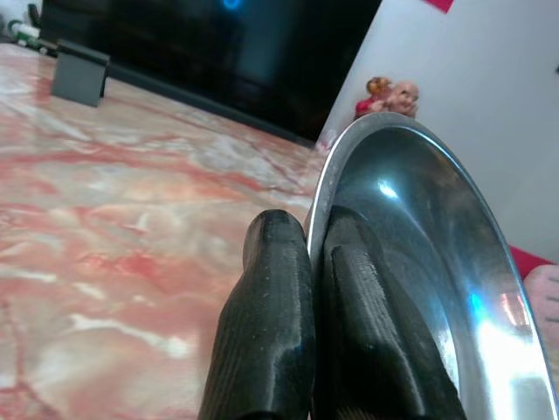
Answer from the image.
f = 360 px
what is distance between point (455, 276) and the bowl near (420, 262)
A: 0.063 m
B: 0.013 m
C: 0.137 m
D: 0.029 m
D

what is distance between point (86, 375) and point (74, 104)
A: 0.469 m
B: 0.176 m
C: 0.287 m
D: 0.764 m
A

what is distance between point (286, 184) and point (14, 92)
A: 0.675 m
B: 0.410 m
B

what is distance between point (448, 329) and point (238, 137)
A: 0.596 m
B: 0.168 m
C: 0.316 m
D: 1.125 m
A

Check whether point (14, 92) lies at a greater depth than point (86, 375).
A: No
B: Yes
B

